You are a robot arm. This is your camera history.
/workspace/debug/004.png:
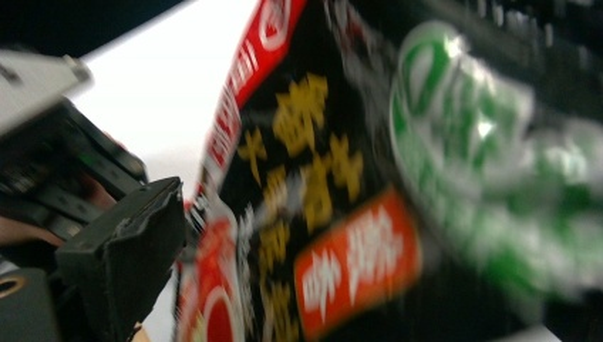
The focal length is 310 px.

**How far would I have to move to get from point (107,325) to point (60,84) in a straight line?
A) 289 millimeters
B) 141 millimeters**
B) 141 millimeters

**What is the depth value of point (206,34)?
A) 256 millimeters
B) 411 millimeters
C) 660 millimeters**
B) 411 millimeters

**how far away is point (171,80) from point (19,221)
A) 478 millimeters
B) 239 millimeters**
B) 239 millimeters

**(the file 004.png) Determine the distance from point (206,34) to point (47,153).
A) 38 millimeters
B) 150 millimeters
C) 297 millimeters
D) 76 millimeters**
C) 297 millimeters

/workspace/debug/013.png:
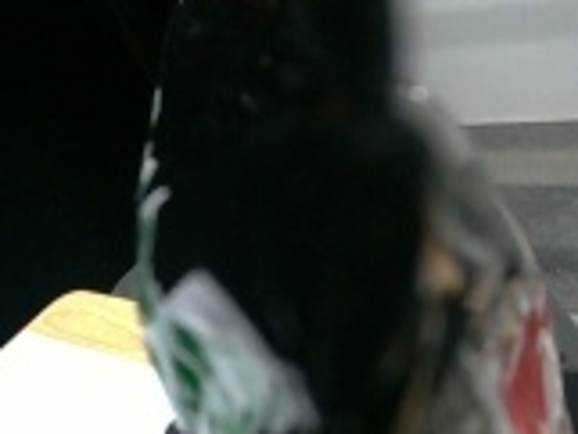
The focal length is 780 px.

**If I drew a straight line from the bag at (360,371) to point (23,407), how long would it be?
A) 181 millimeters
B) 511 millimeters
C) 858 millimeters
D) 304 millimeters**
B) 511 millimeters

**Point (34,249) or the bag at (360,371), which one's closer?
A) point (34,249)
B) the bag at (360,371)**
B) the bag at (360,371)

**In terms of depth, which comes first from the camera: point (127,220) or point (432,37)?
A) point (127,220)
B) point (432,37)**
A) point (127,220)

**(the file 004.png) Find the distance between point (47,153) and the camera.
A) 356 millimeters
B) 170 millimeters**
B) 170 millimeters

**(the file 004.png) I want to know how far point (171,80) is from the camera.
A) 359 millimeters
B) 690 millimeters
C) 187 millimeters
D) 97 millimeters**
A) 359 millimeters

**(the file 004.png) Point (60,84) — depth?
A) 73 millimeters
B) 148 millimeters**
B) 148 millimeters

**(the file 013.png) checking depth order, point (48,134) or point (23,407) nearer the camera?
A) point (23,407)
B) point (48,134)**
A) point (23,407)

